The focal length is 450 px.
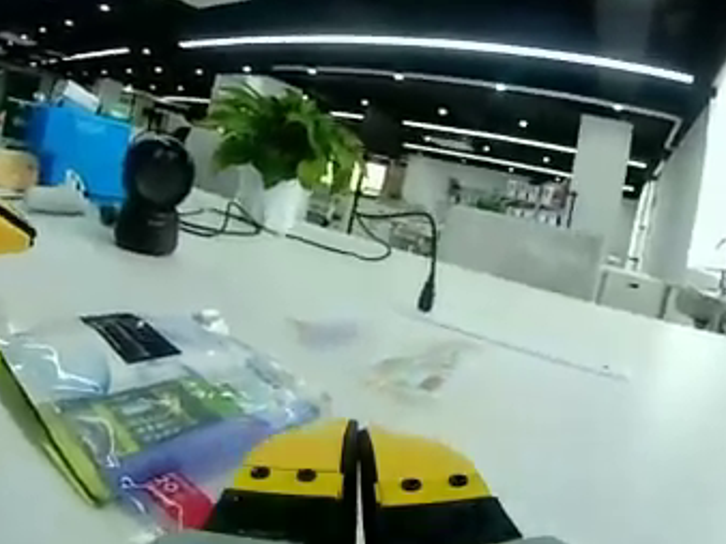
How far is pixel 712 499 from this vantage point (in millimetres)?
188

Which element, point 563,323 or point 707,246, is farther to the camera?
point 707,246

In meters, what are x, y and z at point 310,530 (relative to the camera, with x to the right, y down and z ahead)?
(-0.009, 0.045, 0.069)

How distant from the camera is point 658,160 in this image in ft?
15.602

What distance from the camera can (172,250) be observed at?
52.3 centimetres

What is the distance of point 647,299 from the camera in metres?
2.445

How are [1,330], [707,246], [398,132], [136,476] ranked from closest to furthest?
[136,476] → [1,330] → [707,246] → [398,132]

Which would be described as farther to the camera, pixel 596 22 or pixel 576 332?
pixel 596 22

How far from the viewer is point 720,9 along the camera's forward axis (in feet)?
6.876

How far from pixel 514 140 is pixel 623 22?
7.470ft

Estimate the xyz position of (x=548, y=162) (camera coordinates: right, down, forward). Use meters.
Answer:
(2.200, -1.251, 4.944)

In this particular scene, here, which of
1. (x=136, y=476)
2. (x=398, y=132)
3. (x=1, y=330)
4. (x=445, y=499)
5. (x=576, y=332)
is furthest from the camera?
(x=398, y=132)

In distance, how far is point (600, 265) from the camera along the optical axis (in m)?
1.057

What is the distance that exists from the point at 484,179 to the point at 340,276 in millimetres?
4753

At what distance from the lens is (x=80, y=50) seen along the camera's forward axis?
5.263 meters

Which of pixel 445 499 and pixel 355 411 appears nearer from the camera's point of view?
pixel 445 499

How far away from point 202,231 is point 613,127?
5398 mm

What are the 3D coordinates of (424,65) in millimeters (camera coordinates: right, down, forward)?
(691, -2318, 4730)

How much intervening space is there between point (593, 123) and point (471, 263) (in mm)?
4655

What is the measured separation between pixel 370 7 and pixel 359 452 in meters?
4.411

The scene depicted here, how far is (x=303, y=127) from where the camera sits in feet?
2.911

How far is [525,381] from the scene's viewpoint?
367 mm

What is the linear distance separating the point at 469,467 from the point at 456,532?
23 millimetres
